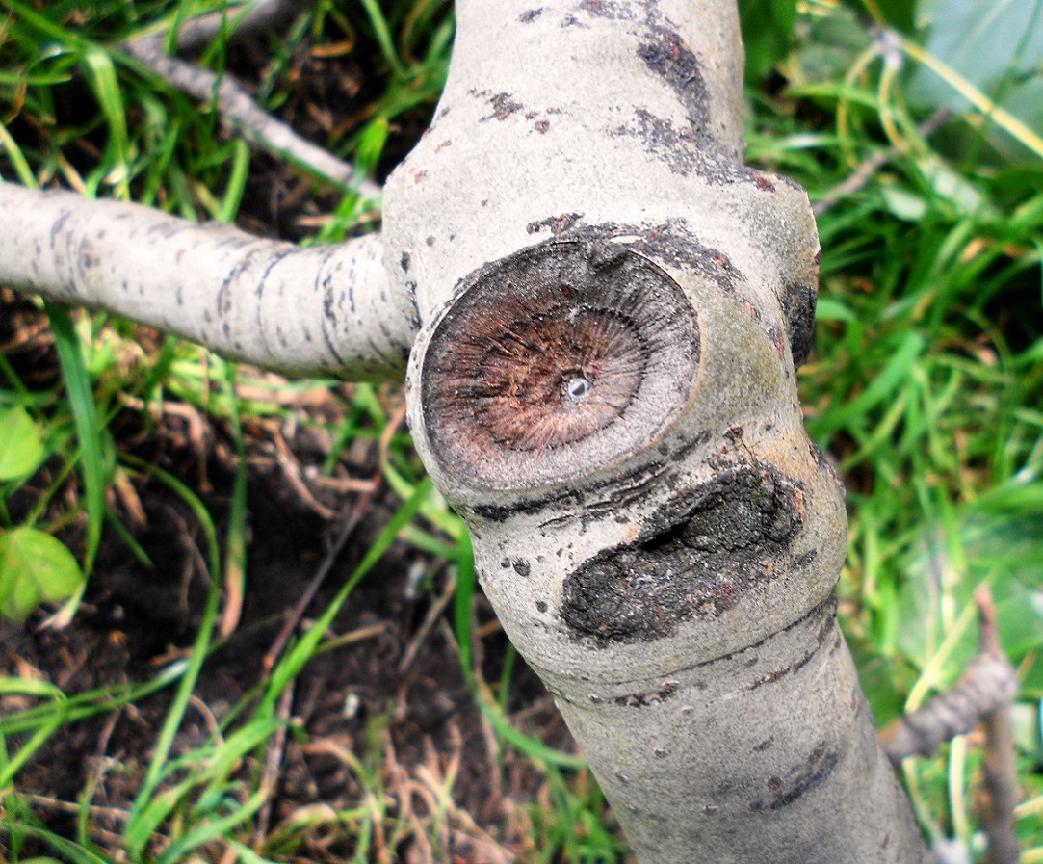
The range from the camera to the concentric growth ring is 11.0 cm.
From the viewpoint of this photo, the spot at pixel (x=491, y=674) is 19.7 cm away.
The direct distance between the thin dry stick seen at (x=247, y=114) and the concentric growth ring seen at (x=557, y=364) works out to 10.9 cm.
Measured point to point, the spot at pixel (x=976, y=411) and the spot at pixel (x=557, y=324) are 14.3 cm apart.
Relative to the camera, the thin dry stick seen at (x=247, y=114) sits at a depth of 19.5 cm.
